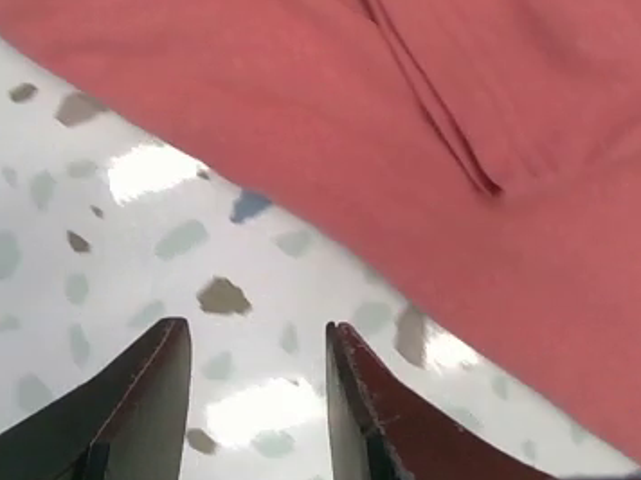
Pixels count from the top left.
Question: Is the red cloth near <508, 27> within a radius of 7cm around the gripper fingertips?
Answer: no

